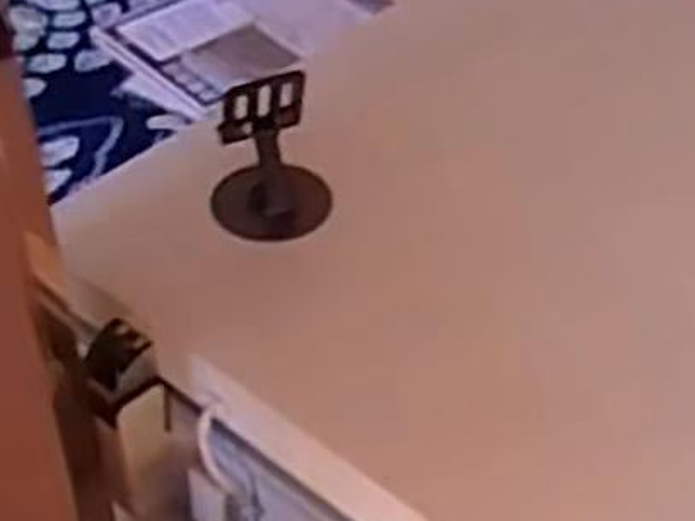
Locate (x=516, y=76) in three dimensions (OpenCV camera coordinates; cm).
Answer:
(12.9, -14.1, 92.4)

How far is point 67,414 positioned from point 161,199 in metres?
0.174

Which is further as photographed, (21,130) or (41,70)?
(41,70)

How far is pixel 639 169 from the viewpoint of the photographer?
89.7cm

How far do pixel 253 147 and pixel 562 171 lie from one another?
0.229m

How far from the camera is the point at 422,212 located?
0.898 m

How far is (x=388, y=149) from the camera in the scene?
0.918 metres

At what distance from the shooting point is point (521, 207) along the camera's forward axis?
895 mm

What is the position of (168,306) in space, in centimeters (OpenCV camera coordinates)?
(-13.0, 3.3, 87.4)

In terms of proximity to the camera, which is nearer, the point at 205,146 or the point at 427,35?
the point at 205,146

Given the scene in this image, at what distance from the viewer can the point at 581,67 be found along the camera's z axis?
919 millimetres

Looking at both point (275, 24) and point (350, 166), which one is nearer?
point (350, 166)

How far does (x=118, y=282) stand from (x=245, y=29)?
1.520 feet

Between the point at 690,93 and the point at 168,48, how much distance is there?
0.550 metres

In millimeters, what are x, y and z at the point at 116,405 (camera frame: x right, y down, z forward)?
(-153, 96, 798)

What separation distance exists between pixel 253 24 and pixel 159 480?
1.853ft

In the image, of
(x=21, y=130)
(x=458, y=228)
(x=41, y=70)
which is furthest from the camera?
(x=41, y=70)

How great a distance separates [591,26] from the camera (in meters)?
0.931

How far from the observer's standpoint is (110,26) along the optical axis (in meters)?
1.245

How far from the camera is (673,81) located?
91.6 cm

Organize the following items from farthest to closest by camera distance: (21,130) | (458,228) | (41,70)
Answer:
(41,70) → (458,228) → (21,130)

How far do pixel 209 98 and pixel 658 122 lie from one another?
17.51 inches

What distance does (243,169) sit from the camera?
0.880m
